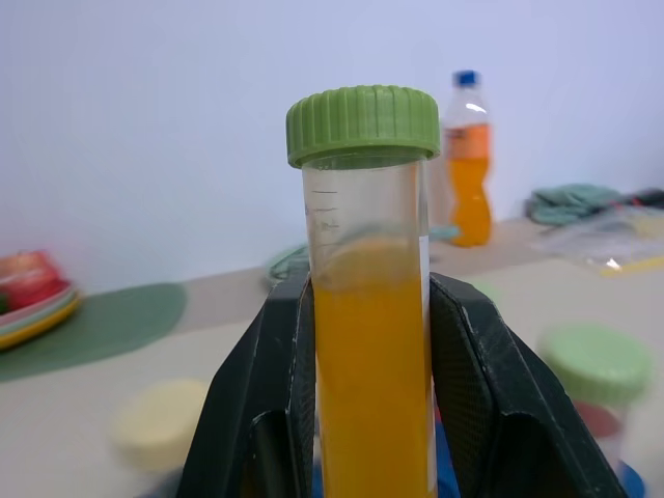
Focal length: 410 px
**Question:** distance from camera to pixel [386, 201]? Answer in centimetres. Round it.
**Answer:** 8 centimetres

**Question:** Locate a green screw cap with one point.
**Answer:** [363, 125]

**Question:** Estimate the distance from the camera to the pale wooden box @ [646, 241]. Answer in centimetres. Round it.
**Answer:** Can't see any pale wooden box

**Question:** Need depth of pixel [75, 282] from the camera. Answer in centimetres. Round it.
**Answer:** 59 centimetres

